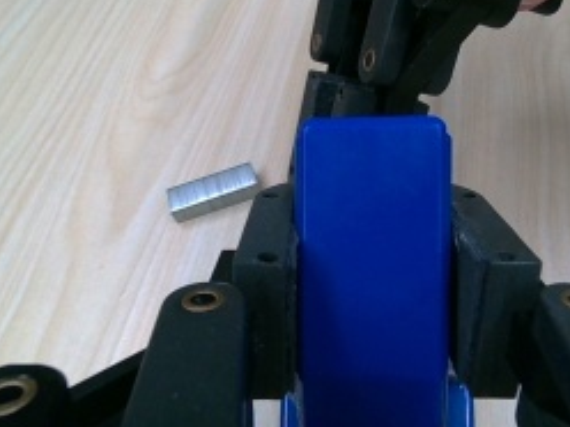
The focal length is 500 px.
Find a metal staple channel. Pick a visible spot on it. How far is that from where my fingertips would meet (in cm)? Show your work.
Where the fingertips would meet: at (375, 234), depth ≈ 11.2 cm
Metal staple channel: at (228, 187), depth ≈ 19.7 cm
Forward = object depth − fingertip depth = 19.7 − 11.2 = 8.5 cm
Right of the fingertips ≈ -5.0 cm
Down from the fingertips ≈ -1.7 cm
Total distance = √(forward² + right² + down²) = √(8.5² + (-5.0)² + (-1.7)²) = 10.0 cm
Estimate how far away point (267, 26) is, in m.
0.263
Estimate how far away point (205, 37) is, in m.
0.264
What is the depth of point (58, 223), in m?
0.208
